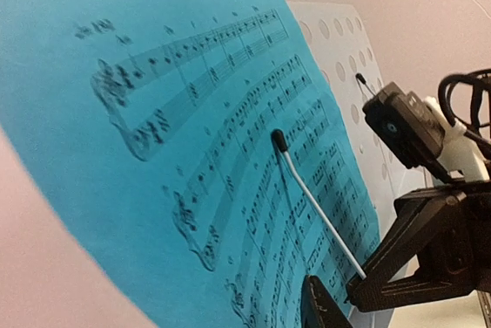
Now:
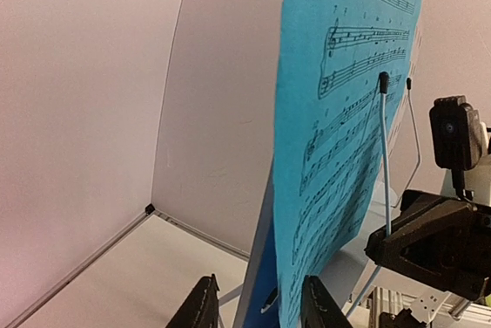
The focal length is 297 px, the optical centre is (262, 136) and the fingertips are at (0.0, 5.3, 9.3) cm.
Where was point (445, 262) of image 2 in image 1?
[453, 267]
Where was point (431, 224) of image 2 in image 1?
[410, 244]
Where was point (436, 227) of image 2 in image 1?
[418, 243]
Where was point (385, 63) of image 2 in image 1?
[273, 119]
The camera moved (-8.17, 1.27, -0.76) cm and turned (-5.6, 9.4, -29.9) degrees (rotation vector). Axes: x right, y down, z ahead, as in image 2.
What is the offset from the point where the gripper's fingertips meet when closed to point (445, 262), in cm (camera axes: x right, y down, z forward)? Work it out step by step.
Match in image 1: (453, 267)
Lens distortion: too large to triangulate
Estimated depth ≈ 16.8 cm
Right of the camera ≈ 12.9 cm
Down from the camera ≈ 8.8 cm
Offset = (right, down, depth) - fingertips = (12.9, 8.8, 16.8) - (0.0, 5.3, 9.3) = (12.9, 3.5, 7.5) cm
Between the fingers? no
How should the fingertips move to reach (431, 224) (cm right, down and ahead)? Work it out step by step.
Match in image 1: (410, 244)
Lens distortion: too large to triangulate
Estimated depth ≈ 16.2 cm
Right of the camera ≈ 10.8 cm
Down from the camera ≈ 5.6 cm
Offset = (right, down, depth) - fingertips = (10.8, 5.6, 16.2) - (0.0, 5.3, 9.3) = (10.8, 0.3, 6.9) cm
Between the fingers? no
